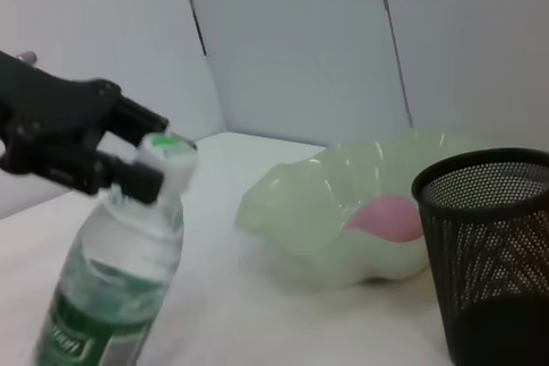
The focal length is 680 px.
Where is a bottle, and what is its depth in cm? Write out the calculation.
Position in the image: (110, 288)
Edges: (75, 238), (172, 277)
Size in pixels = sqrt((172 - 75)^2 + (277 - 238)^2) = 105 px
Real size: about 5.9 cm
Depth = focal length * real size / size in pixels = 680 * 5.9 / 105 = 38.2 cm
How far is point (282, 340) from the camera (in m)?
0.449
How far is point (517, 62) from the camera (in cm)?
58.8
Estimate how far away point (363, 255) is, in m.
0.461
